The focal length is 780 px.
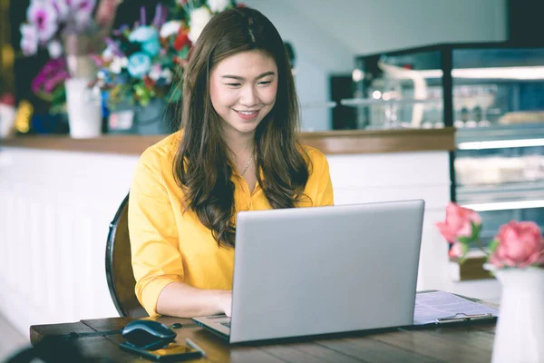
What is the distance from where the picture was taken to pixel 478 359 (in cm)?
119

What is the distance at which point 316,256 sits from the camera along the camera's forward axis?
1242mm

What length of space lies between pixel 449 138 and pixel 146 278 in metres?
1.34

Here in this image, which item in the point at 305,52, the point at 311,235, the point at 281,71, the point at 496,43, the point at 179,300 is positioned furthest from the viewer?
the point at 305,52

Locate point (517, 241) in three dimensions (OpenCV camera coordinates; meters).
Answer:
(0.30, 0.07, 0.96)

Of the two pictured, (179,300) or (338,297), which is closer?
(338,297)

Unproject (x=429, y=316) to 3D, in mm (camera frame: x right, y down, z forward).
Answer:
(295, 253, 1461)

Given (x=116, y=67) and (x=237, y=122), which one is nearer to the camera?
(x=237, y=122)

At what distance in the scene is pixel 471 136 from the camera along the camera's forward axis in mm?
3162

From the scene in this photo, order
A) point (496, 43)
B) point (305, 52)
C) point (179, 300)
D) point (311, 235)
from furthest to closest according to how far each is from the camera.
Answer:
point (305, 52)
point (496, 43)
point (179, 300)
point (311, 235)

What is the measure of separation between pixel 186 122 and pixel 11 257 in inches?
130

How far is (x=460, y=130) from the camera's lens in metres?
3.10

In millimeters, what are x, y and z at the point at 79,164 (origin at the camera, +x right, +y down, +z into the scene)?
(-896, -78, 3619)

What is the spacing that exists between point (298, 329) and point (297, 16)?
432 cm

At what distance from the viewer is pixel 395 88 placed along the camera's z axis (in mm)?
3518

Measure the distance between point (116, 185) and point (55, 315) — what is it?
108cm

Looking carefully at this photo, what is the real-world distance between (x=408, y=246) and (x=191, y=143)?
71 cm

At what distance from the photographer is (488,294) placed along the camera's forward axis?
2.74 metres

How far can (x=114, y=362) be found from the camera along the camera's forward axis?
1.22 meters

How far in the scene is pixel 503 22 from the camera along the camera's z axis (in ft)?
17.5

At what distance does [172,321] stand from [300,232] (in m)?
0.41

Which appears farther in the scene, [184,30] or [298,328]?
[184,30]

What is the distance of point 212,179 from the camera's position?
1.80 meters
